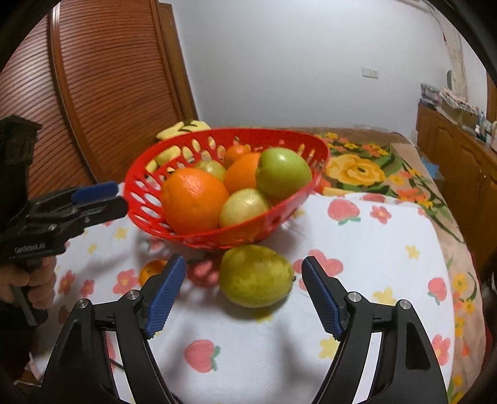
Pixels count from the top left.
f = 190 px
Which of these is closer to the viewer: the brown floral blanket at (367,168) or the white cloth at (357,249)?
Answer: the white cloth
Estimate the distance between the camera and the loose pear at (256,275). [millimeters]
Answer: 140 mm
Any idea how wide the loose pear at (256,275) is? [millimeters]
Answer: 64 mm
